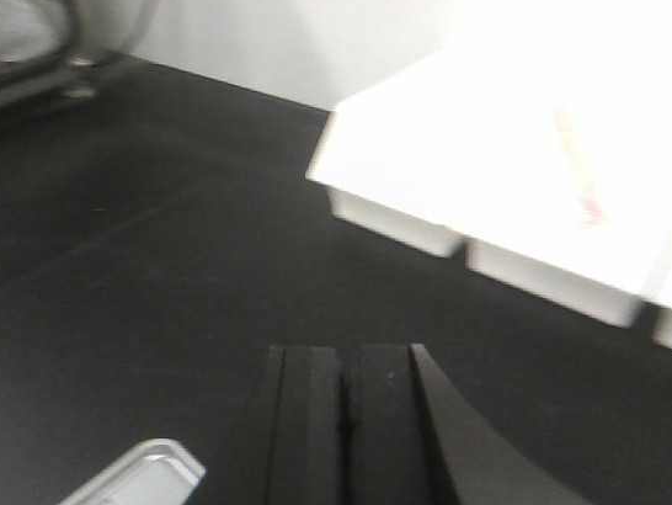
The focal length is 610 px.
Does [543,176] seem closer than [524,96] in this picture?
Yes

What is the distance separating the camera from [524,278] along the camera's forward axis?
49.0 cm

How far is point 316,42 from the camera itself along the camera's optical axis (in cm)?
81.6

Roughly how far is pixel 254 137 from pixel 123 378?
0.430 meters

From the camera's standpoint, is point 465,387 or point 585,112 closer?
point 465,387

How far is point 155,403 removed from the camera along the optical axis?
437 mm

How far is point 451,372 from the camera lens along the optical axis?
442mm

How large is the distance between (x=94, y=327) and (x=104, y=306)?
0.027 meters

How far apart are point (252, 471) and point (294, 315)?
426mm

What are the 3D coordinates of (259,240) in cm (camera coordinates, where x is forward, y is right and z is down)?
(60.0, -7.6, -1.2)

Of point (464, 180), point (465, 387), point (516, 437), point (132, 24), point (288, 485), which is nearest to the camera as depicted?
point (288, 485)

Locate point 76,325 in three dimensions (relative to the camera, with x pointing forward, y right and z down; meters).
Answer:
(0.514, -0.215, 0.061)

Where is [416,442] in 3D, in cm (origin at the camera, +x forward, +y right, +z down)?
(8.7, 1.1, 2.7)

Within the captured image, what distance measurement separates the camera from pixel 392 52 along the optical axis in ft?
2.429

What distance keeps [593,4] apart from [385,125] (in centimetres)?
22.2

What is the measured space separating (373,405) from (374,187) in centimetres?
45.3

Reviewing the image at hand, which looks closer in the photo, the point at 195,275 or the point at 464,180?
the point at 464,180

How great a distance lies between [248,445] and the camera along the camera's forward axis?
0.278 ft

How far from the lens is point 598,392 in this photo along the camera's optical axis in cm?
42.1

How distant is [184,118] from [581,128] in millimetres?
554

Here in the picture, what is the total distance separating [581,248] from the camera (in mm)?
532

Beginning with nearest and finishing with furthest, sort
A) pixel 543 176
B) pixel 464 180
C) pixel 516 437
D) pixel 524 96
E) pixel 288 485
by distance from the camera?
1. pixel 288 485
2. pixel 516 437
3. pixel 464 180
4. pixel 543 176
5. pixel 524 96

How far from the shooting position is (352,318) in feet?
1.628
